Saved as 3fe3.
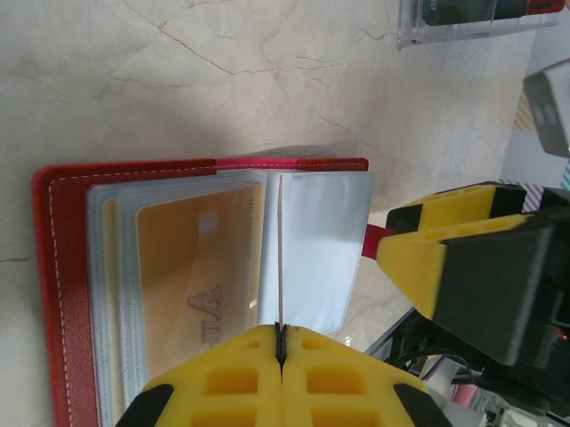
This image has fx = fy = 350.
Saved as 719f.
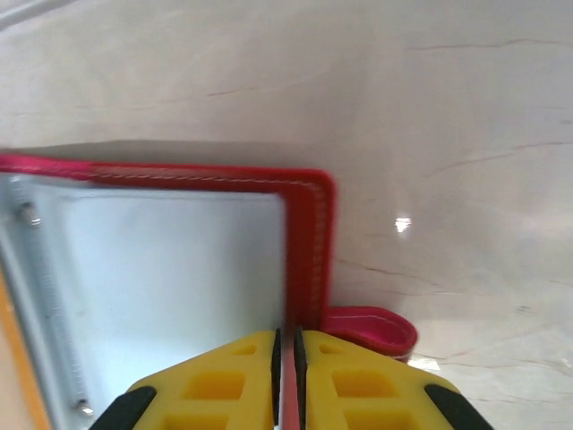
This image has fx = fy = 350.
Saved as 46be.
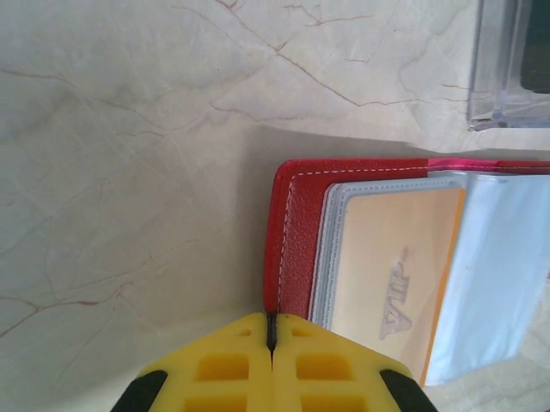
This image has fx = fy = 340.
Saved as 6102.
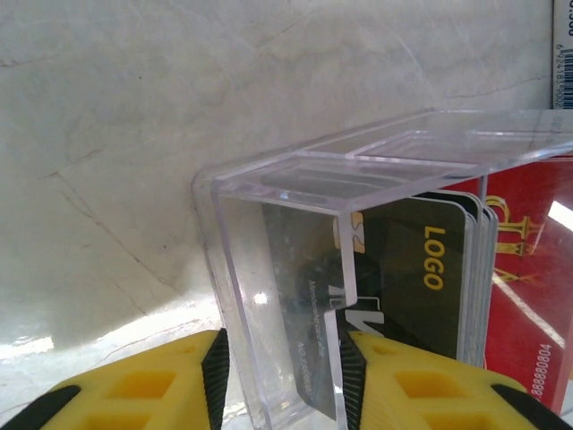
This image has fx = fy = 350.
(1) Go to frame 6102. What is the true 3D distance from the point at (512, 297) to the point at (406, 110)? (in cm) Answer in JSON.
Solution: {"estimate_cm": 7.1}
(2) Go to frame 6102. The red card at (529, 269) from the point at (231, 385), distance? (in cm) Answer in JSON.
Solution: {"estimate_cm": 10.0}
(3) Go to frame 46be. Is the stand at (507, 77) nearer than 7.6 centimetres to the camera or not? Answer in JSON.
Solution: {"estimate": false}
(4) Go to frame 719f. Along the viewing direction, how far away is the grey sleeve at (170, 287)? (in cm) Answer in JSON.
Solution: {"estimate_cm": 9.3}
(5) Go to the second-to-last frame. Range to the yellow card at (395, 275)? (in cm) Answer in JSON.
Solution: {"estimate_cm": 10.3}
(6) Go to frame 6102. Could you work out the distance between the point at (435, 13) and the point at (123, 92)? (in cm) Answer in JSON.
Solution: {"estimate_cm": 10.7}
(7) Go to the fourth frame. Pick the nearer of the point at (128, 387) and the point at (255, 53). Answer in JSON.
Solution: {"estimate": "point at (128, 387)"}
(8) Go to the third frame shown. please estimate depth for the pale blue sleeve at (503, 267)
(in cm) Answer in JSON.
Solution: {"estimate_cm": 14.2}
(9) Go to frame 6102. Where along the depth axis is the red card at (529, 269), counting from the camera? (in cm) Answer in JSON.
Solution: {"estimate_cm": 8.7}
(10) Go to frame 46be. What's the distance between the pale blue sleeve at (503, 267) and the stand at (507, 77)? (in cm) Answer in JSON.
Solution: {"estimate_cm": 7.7}
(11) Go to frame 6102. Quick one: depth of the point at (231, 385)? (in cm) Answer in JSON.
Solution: {"estimate_cm": 12.6}
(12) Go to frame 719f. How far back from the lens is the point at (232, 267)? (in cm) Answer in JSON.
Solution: {"estimate_cm": 9.0}
